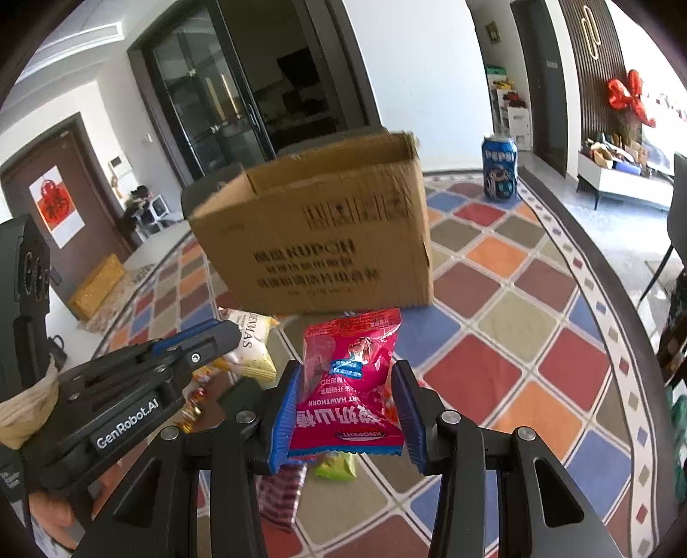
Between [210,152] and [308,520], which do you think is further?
[210,152]

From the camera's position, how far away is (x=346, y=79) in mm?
1126

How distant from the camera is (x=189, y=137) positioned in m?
1.464

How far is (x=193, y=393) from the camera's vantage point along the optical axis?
0.247m

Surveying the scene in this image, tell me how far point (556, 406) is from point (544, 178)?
108.76 inches

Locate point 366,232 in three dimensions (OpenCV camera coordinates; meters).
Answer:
(0.015, -0.051, 0.207)

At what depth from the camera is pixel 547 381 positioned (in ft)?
0.555

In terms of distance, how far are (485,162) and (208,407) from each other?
0.524 m

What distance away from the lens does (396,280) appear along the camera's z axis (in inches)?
9.46

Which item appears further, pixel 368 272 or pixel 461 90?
pixel 461 90

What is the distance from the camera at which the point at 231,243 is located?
24.0 cm

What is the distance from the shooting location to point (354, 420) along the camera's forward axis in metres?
0.094

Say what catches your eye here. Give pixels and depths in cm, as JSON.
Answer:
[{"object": "red hawthorn packet", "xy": [350, 386], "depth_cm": 10.1}]

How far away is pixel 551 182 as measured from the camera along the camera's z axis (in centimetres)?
177.9

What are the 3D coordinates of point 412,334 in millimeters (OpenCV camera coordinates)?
(63, 37, 249)

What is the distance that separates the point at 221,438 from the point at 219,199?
293 millimetres

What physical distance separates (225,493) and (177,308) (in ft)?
1.513

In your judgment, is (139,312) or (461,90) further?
(461,90)
